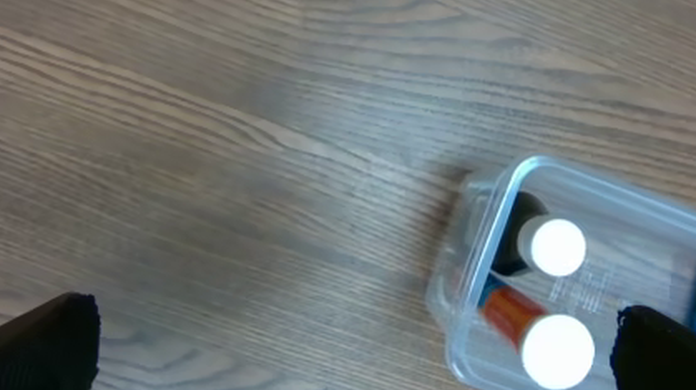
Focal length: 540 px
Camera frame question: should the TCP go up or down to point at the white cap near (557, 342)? down
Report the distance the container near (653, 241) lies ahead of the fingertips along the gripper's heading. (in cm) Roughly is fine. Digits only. 26
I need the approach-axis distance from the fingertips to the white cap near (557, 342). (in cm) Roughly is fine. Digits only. 11
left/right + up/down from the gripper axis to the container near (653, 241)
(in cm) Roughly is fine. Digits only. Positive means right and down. +23, +18
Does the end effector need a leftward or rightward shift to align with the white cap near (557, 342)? right
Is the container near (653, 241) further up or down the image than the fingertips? up
